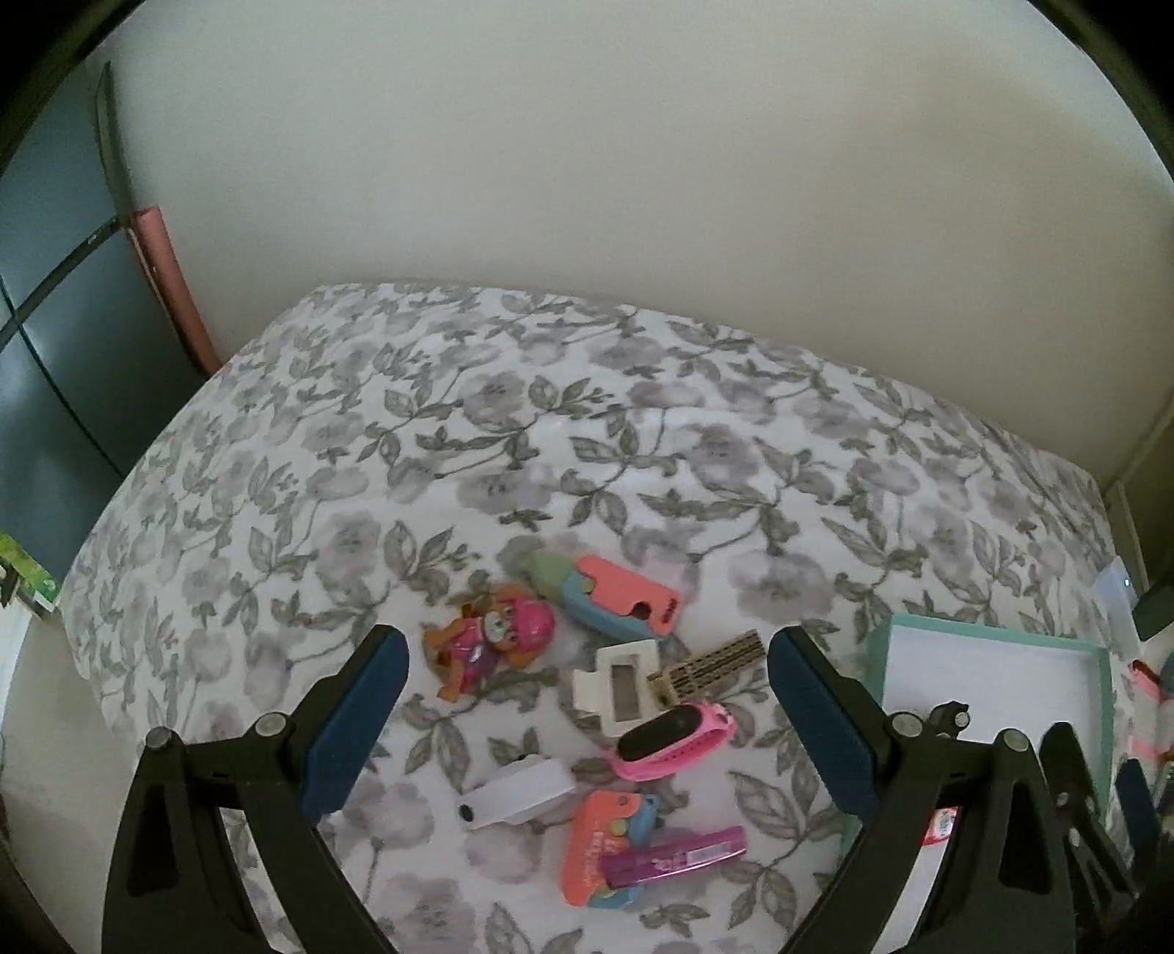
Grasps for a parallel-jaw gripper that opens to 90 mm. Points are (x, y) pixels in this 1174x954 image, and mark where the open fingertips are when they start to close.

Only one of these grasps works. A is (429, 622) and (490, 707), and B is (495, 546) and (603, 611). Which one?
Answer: A

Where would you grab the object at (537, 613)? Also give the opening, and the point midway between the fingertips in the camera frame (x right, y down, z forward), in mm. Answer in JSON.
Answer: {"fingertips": [[476, 605], [511, 689]], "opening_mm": 60, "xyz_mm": [-56, 85, 260]}

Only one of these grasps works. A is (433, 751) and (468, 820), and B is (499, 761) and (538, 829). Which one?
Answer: B

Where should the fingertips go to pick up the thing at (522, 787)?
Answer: [[504, 760], [538, 829]]

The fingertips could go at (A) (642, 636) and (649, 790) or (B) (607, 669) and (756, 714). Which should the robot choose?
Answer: A

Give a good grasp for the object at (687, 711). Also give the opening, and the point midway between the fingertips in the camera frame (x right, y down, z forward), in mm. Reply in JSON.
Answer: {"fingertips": [[668, 627], [693, 767]], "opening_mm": 83, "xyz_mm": [53, 105, 228]}

